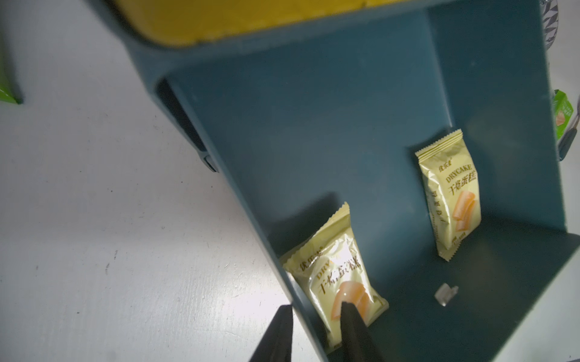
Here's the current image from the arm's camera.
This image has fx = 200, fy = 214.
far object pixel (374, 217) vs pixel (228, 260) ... pixel (228, 260)
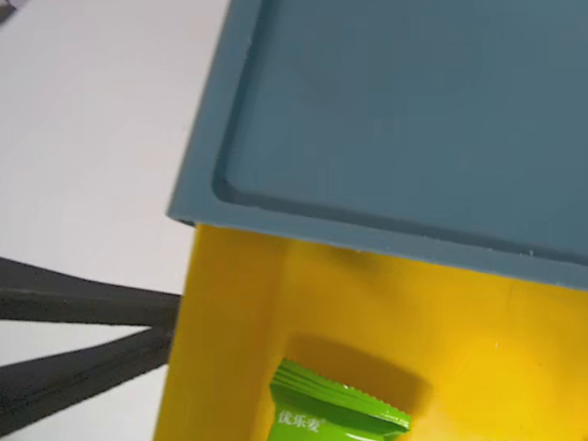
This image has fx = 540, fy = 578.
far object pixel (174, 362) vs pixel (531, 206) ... pixel (174, 362)
